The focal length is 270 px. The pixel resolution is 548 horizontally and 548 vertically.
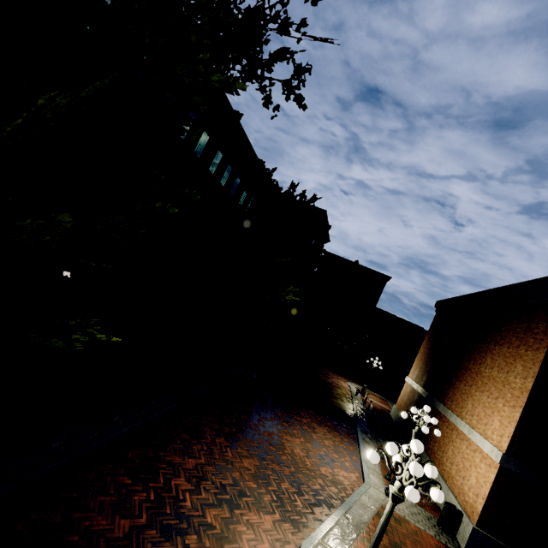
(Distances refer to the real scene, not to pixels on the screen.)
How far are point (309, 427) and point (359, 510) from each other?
15.8ft

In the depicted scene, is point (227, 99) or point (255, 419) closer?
point (255, 419)

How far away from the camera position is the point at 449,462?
12406 millimetres

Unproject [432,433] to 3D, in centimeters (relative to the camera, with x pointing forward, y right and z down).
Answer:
(1498, 868, 873)

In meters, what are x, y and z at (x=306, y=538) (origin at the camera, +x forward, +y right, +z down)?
(6.79, 0.82, 6.55)

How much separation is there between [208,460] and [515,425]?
10.5 metres

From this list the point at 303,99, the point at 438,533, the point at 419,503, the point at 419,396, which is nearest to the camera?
the point at 303,99

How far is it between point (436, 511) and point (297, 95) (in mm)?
15520

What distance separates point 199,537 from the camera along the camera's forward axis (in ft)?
18.9

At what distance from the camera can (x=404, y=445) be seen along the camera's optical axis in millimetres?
5906

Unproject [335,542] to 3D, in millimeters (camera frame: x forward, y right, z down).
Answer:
(7086, 1583, 6942)

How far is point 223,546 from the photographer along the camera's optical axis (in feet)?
19.0

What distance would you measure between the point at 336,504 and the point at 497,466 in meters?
5.94

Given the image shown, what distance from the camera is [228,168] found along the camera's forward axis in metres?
18.5

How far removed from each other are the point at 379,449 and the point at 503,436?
25.6ft

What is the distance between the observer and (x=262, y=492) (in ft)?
25.6

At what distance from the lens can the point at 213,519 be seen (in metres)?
6.30

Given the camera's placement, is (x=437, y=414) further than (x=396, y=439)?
No

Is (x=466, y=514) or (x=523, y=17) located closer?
(x=466, y=514)

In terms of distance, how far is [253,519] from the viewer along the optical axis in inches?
268

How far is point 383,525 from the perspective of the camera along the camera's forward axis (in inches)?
213

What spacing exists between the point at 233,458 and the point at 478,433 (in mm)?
9965

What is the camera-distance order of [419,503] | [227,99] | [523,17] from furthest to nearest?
[523,17]
[227,99]
[419,503]
